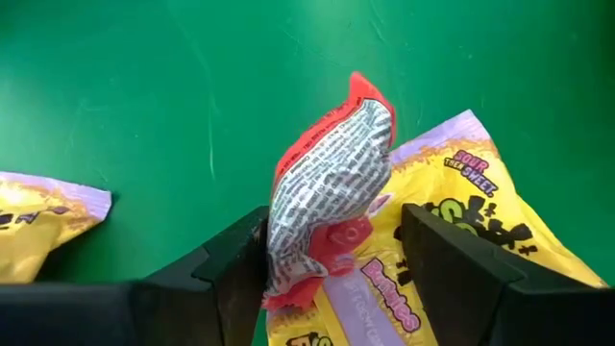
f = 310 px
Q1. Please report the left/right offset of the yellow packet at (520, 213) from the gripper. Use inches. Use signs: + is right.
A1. 2.2

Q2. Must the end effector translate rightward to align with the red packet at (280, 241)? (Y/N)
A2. N

